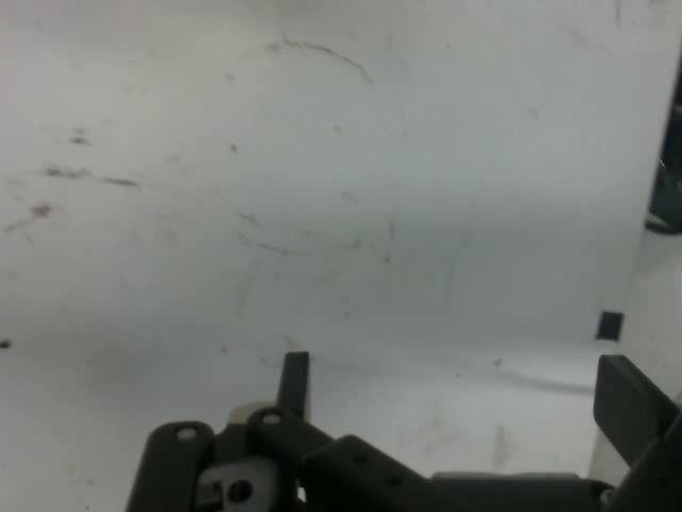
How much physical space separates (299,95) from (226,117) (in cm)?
4.0

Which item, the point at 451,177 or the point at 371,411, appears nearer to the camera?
the point at 451,177

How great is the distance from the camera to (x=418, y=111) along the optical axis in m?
0.340

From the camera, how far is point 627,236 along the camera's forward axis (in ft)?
1.214

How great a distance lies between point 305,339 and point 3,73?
211mm

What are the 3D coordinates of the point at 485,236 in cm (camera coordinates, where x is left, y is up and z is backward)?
(-8.1, 1.1, -36.5)

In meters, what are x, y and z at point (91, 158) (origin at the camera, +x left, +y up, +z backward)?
(0.131, 0.051, -0.339)

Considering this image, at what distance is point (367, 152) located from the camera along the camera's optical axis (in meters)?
0.346

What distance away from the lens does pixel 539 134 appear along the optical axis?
1.139ft

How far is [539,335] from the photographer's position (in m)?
0.389

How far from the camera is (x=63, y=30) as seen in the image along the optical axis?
12.52 inches

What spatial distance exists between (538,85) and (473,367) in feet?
0.550

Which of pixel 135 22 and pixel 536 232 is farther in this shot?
pixel 536 232

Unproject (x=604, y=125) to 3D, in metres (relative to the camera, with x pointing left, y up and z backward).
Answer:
(-0.141, 0.070, -0.348)

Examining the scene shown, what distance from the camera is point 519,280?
1.232 ft

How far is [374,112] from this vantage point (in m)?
0.339

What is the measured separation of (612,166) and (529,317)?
0.097 metres

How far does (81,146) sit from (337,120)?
13.3 centimetres

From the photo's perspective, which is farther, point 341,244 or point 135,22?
point 341,244

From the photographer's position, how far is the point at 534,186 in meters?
0.357

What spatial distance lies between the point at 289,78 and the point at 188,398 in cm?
19.8
